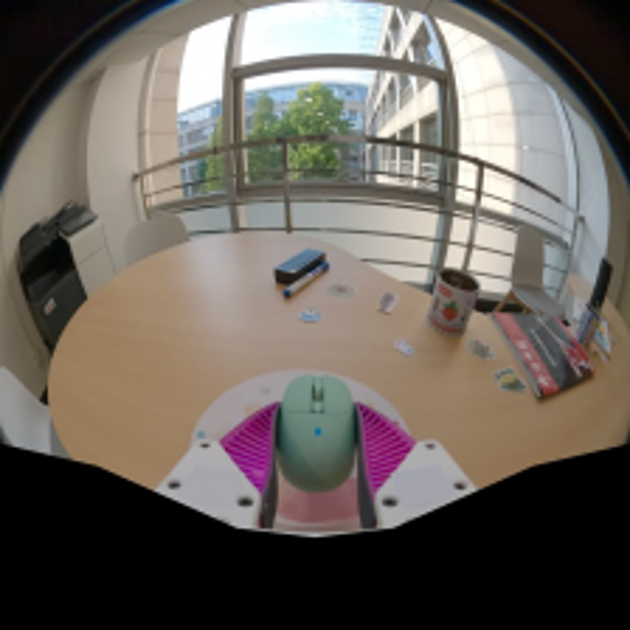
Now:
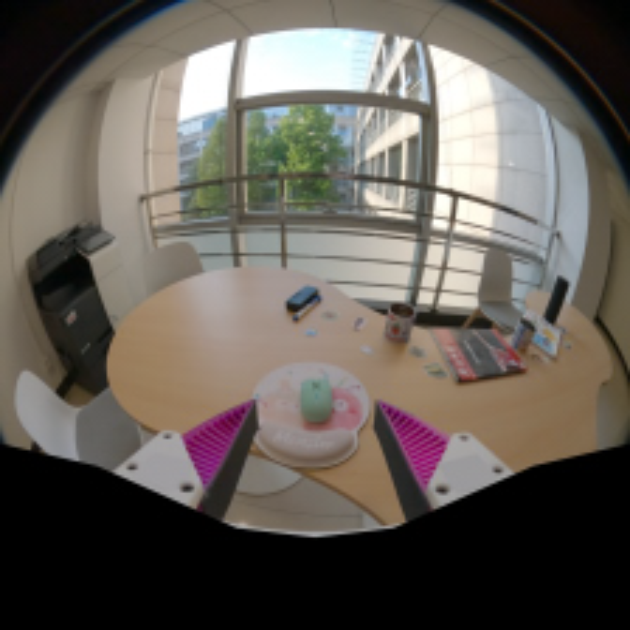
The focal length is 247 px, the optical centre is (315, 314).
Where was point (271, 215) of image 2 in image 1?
[274, 184]
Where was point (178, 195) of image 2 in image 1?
[171, 170]
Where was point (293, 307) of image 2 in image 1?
[285, 278]
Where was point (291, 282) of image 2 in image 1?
[288, 247]
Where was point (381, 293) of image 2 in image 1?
[400, 272]
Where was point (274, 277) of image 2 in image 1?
[266, 242]
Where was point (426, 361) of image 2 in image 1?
[496, 366]
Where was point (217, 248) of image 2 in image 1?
[216, 225]
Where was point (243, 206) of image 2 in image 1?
[242, 176]
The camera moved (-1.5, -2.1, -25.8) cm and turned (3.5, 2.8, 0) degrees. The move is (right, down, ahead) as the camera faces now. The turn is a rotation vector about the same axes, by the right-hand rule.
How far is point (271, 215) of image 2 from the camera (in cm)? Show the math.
In image 1: (274, 184)
Lens distortion: too large to triangulate
Depth by eye ≈ 183.3 cm
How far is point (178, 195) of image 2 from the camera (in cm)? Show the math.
In image 1: (171, 170)
Lens distortion: too large to triangulate
Depth by eye ≈ 175.3 cm
